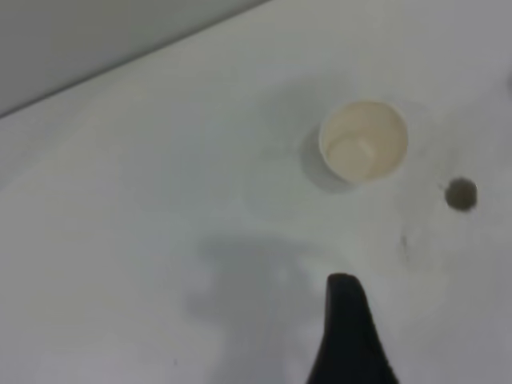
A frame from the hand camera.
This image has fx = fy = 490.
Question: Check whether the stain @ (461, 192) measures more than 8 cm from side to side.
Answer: no

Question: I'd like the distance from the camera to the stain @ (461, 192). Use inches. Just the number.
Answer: 23.0

